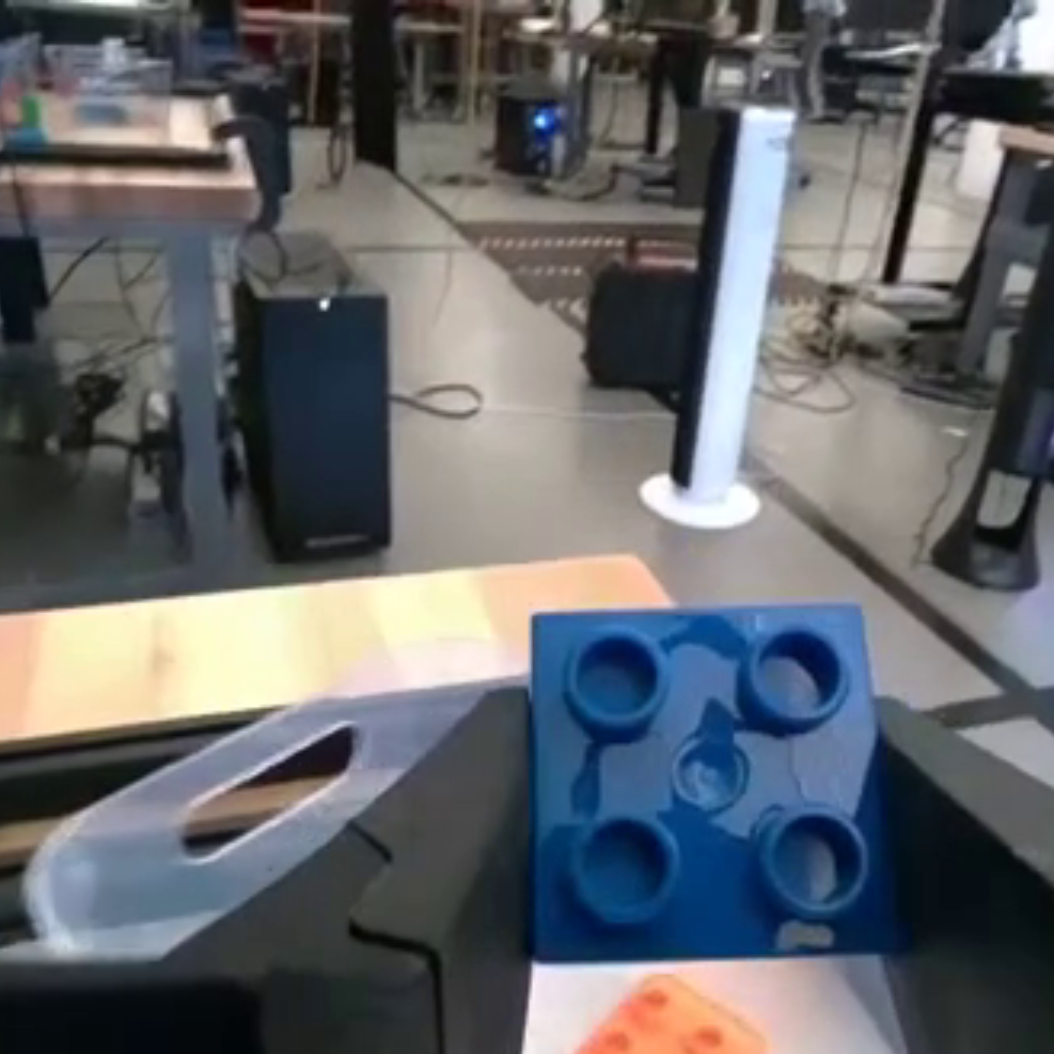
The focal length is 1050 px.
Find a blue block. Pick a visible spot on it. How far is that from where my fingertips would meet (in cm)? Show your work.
Where the fingertips would meet: at (674, 749), depth ~ 10.9 cm
Blue block: at (703, 722), depth ~ 9.3 cm
Forward = object depth - fingertip depth = 9.3 - 10.9 = -1.6 cm
Right of the fingertips ~ 0.1 cm
Down from the fingertips ~ -0.5 cm
Straight-line distance = sqrt(forward**2 + right**2 + down**2) = sqrt((-1.6)**2 + 0.1**2 + (-0.5)**2) = 1.7 cm
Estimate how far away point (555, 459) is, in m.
2.618
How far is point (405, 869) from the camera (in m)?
0.067
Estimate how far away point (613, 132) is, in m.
5.230
